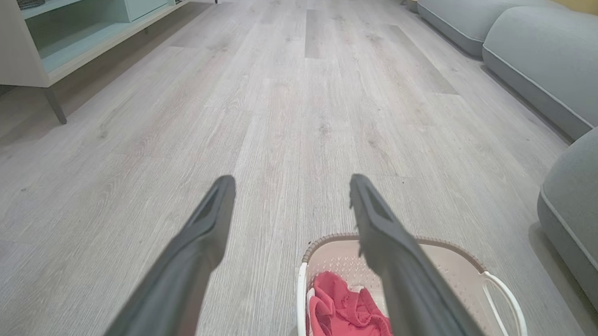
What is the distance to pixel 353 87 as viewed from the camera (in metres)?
1.33

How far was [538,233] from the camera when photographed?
28.51 inches

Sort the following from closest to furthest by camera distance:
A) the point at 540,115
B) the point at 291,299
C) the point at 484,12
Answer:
the point at 291,299, the point at 540,115, the point at 484,12

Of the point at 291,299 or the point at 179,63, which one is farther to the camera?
the point at 179,63

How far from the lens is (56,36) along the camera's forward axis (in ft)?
3.45

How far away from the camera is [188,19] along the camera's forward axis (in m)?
2.03

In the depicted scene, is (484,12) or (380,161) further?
(484,12)

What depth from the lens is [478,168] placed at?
3.011 feet

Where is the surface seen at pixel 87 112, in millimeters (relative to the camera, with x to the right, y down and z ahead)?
(-774, -204, 1027)

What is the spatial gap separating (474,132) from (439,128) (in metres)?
0.14

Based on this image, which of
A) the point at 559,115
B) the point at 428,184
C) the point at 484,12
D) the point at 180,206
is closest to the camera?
the point at 180,206

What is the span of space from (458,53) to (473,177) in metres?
1.35

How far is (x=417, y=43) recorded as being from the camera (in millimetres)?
1962

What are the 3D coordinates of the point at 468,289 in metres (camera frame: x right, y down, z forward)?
(0.280, 0.202, 0.482)

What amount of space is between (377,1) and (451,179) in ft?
9.91

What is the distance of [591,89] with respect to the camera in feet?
3.09

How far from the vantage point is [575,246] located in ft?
1.85

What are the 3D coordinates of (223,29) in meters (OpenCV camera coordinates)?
(-0.515, -0.940, 1.886)

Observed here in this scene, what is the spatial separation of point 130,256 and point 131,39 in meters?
1.52

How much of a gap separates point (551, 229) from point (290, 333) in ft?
2.02

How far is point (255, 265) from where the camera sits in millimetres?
623

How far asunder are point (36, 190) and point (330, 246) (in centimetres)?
78.2

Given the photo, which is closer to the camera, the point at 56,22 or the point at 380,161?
the point at 380,161
